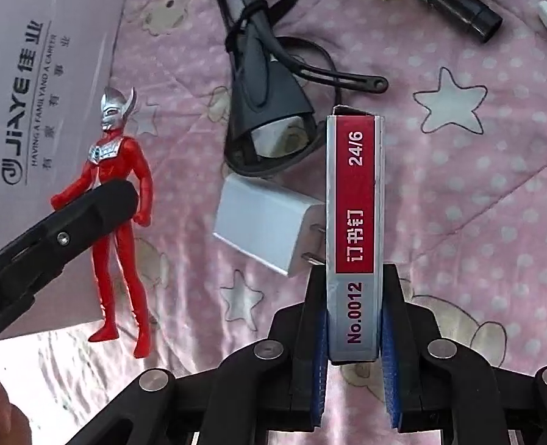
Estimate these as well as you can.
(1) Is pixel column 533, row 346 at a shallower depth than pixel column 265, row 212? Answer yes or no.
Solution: Yes.
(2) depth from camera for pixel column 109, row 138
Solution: The camera is 6.2 inches from pixel column 109, row 138.
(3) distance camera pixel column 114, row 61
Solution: It's roughly 9.8 inches from the lens.
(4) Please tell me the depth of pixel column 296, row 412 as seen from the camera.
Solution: Looks like 2.8 inches.
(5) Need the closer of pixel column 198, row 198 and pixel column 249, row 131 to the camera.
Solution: Pixel column 249, row 131, it seems.
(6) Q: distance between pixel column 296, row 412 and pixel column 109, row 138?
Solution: 5.5 inches or so.
